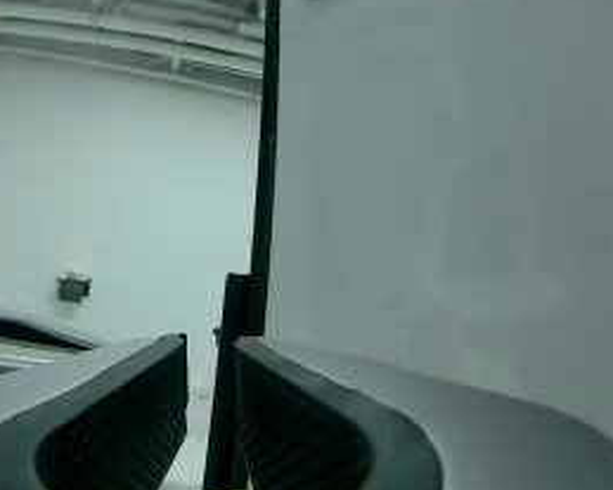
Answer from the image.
> Compare the depth of pixel (266, 67) and pixel (498, 304); which is closer to the camera?
Pixel (498, 304).
> Of pixel (181, 98) and pixel (20, 143), which lies nearer to the camera?
Pixel (20, 143).
> Depth to pixel (145, 5), please. Give it in cm.
162 cm.
> Check which of pixel (176, 102) and pixel (403, 297) is farther from the camera.
Pixel (176, 102).
> Find the distance between pixel (403, 297) and pixel (181, 98). Give it in cm.
228 cm.
> Pixel (20, 143) and pixel (498, 304): distance? Give it in cm.
238 cm.
